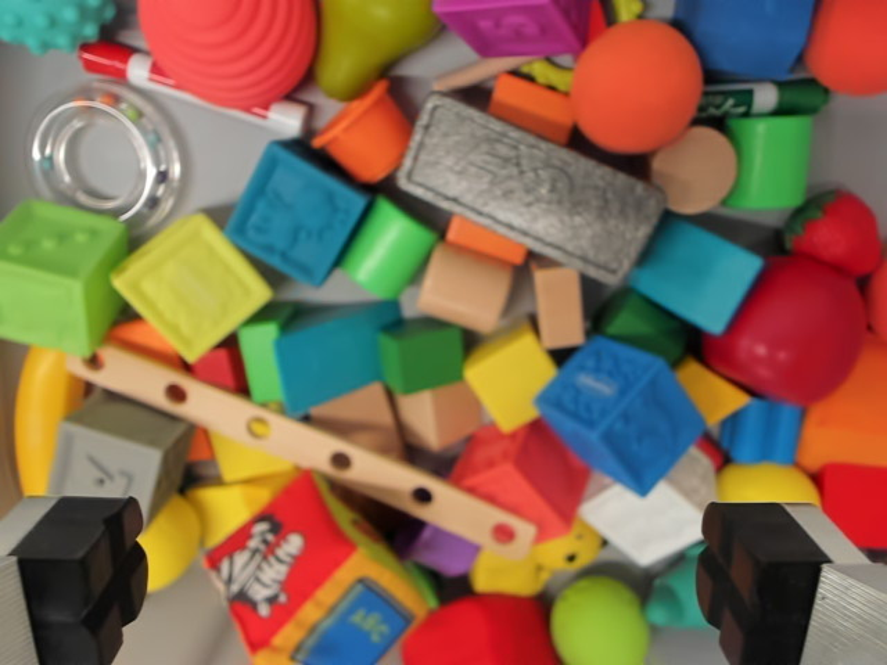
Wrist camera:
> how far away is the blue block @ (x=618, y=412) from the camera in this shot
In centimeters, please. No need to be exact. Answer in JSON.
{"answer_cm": 35}
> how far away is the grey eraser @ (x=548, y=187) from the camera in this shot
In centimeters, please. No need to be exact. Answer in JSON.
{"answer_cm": 35}
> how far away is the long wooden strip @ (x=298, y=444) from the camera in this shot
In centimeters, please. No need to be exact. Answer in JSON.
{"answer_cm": 40}
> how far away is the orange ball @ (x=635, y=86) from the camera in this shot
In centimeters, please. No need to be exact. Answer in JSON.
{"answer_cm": 32}
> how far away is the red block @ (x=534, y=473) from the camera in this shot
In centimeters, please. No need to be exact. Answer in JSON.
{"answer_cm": 39}
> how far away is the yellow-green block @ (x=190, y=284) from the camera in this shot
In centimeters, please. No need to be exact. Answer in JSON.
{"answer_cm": 36}
